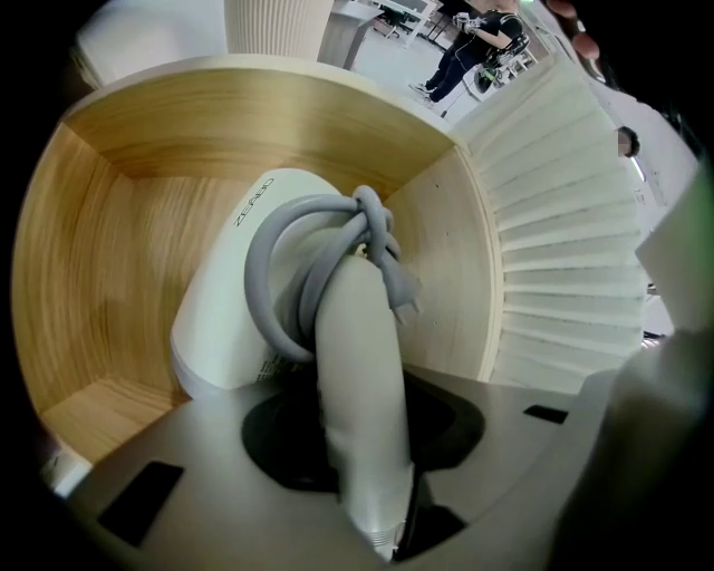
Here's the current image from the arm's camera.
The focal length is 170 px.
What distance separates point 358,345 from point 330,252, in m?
0.042

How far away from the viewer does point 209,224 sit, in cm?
10.5

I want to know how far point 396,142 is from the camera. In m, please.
0.078

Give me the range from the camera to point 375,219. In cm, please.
7.8

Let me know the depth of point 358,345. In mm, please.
67

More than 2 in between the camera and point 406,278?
yes

